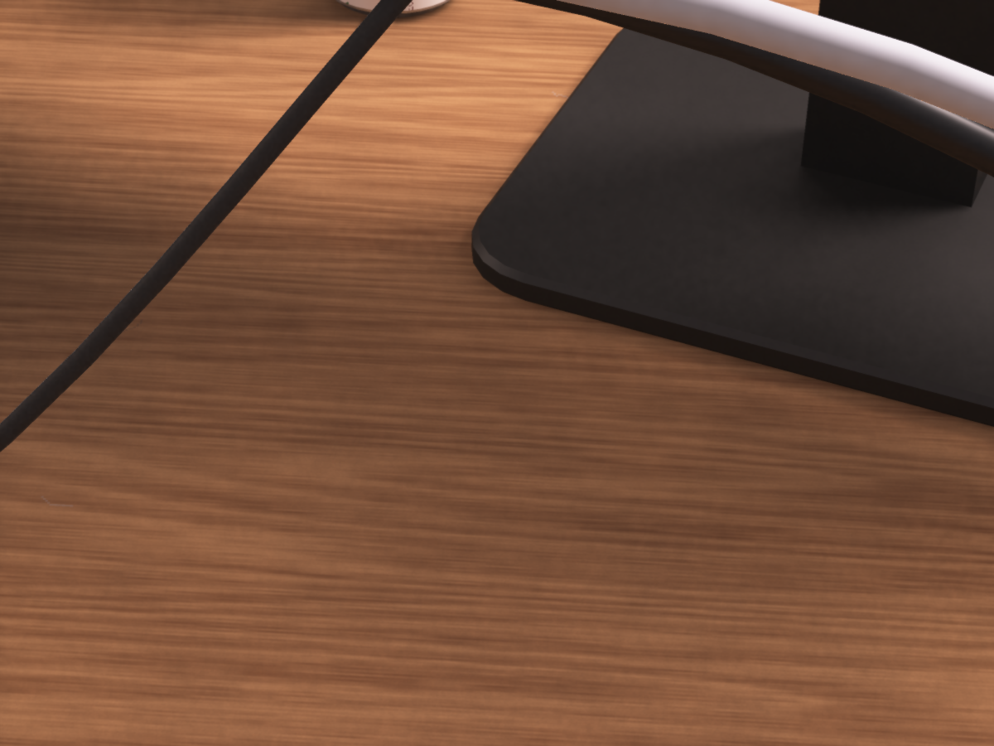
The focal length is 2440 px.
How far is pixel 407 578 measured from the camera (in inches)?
24.86

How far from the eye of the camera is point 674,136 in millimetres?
779

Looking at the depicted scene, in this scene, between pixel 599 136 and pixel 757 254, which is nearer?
pixel 757 254

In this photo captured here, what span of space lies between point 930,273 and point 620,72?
14.1cm

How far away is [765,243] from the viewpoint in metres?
0.734

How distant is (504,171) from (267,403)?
13.6 centimetres

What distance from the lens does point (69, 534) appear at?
64.2 cm

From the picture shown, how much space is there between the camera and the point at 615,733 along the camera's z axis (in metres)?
0.590

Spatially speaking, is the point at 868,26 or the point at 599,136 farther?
the point at 599,136

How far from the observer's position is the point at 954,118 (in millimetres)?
421

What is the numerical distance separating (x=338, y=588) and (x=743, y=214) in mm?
195

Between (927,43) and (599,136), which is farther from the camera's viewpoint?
(599,136)

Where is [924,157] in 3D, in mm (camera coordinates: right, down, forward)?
(131, -66, 747)

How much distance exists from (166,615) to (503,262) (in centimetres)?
16.5

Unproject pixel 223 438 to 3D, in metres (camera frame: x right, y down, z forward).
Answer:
(-0.076, 0.018, 0.674)

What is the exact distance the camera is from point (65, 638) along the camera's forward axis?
2.009ft

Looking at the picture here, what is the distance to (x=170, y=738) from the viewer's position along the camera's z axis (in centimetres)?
58.7

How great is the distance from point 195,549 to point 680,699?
0.441 feet

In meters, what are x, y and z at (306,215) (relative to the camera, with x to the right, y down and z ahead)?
(-0.059, -0.049, 0.758)

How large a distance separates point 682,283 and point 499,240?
58mm

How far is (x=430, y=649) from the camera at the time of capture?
61.2cm
